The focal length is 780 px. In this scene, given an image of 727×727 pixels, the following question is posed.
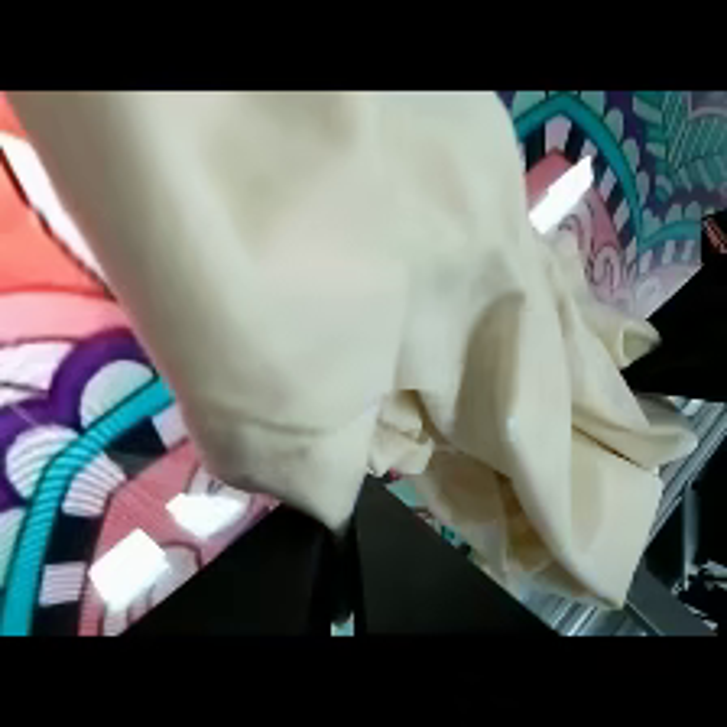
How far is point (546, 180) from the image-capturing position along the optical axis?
41.7 cm

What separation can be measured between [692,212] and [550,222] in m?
0.182

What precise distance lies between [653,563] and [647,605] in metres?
0.113

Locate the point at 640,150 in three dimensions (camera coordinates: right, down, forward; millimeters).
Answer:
(183, -137, 473)

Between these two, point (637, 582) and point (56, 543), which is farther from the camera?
point (637, 582)

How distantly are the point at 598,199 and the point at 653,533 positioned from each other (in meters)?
0.313

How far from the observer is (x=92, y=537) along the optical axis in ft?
0.958

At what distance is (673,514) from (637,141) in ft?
1.106

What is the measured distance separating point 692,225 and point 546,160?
0.693 ft

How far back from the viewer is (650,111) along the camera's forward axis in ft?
1.522

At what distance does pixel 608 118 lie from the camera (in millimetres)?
435

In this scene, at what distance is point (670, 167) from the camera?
0.505 metres

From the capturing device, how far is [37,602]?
0.286 metres

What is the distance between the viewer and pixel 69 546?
11.29 inches

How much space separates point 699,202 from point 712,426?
0.727 feet

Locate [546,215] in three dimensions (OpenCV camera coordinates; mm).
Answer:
(114, -88, 429)

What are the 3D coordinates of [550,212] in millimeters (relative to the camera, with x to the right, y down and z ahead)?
(117, -90, 430)

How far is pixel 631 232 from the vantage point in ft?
1.643

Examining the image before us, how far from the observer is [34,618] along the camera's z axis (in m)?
0.287
